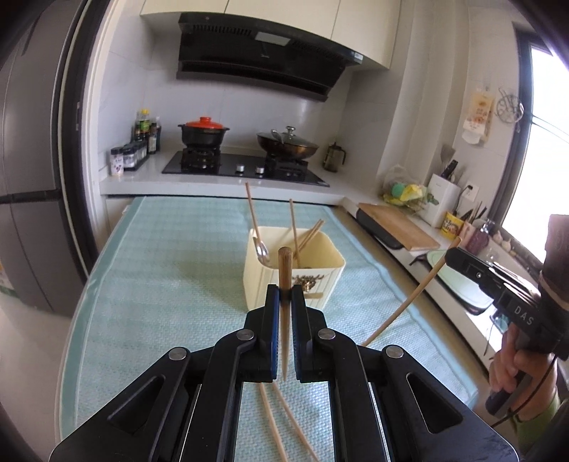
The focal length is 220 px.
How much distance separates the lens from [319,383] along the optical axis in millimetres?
293

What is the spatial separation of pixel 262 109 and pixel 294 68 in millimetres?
328

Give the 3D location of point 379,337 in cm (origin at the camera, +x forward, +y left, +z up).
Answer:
(39.2, -20.2, -21.4)

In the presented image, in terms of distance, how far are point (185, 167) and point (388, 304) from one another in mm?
892

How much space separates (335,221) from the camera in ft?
2.749

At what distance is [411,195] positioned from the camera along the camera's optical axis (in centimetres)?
90.6

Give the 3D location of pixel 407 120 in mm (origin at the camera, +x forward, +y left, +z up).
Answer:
(907, -659, 607)

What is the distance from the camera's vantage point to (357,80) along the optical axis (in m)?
1.103

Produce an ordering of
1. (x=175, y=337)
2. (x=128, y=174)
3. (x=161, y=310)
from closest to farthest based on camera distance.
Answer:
(x=175, y=337)
(x=161, y=310)
(x=128, y=174)

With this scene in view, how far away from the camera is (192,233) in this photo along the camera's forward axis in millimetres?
568

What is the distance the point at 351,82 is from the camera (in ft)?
3.821

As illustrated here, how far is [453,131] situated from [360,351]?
1.307 m

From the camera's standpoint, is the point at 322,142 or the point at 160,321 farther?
the point at 322,142

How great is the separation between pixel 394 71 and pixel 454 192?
2.323 feet

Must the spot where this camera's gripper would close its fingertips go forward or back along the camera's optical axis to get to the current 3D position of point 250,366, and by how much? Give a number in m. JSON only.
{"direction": "back", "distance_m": 0.063}

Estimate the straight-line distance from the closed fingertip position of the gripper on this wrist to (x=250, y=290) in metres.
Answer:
0.278

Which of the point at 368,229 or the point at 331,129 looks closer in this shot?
the point at 368,229

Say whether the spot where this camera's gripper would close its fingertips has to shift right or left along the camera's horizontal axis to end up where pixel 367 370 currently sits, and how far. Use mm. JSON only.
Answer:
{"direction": "right", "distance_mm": 31}

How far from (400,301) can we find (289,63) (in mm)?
1186

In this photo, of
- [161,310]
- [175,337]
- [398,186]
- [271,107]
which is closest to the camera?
[175,337]

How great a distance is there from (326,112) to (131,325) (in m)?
1.479

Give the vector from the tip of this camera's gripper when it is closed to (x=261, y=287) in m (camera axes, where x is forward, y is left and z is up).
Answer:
(0.218, 0.034, -0.049)

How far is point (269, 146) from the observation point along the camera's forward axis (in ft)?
3.199

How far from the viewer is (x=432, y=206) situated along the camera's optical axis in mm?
905

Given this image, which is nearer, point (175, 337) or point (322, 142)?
point (175, 337)

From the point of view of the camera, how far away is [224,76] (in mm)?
917

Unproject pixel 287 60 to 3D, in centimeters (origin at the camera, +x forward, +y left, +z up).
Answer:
(88.3, -2.6, 91.2)
